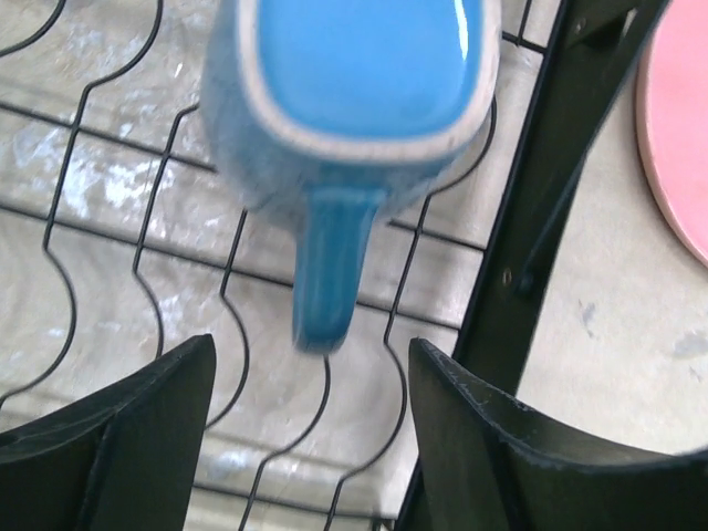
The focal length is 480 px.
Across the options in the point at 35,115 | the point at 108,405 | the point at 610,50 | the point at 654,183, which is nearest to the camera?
the point at 108,405

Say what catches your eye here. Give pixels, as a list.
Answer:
- blue-handled mug [356, 100]

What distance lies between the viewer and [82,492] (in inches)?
2.68

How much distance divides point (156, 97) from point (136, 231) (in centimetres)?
5.9

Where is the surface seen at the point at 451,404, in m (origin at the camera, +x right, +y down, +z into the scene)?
(0.019, 0.027, 0.095)

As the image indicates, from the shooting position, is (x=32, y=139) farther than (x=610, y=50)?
Yes

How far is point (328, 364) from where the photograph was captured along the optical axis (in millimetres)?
221

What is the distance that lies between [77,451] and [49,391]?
0.167m

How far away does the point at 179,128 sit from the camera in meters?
0.207

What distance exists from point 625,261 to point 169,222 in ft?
0.731

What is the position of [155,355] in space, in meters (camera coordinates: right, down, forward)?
(-0.089, 0.040, 0.208)

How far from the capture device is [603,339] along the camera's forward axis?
0.247 metres

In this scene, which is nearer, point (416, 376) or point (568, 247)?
point (416, 376)

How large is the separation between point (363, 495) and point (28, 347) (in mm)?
167

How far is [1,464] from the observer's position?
53 mm

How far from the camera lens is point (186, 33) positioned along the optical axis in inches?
8.08

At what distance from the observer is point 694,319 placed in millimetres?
254

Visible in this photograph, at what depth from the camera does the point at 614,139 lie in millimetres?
241
